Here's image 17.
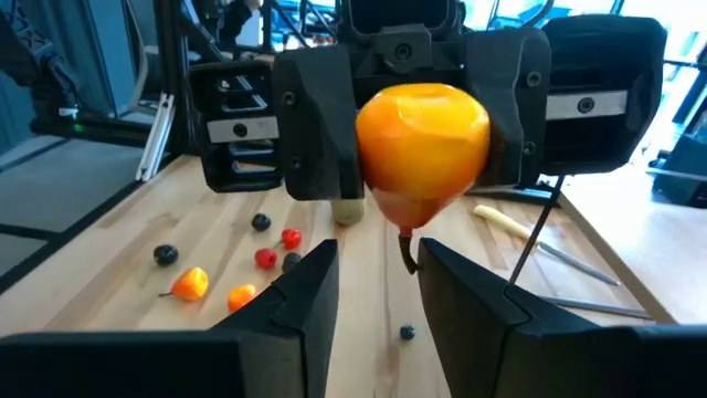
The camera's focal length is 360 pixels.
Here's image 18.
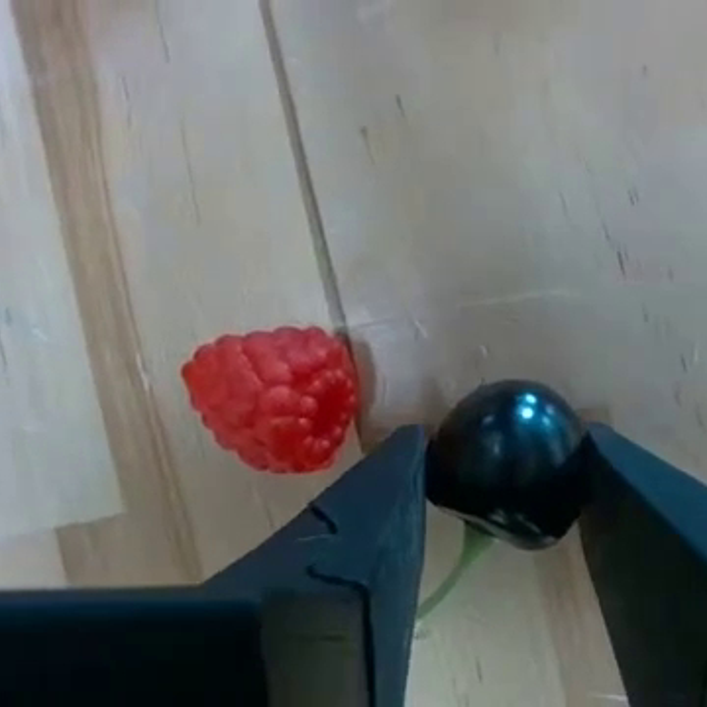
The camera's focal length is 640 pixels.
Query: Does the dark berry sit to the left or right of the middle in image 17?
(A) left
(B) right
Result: A
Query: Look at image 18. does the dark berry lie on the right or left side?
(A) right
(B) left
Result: A
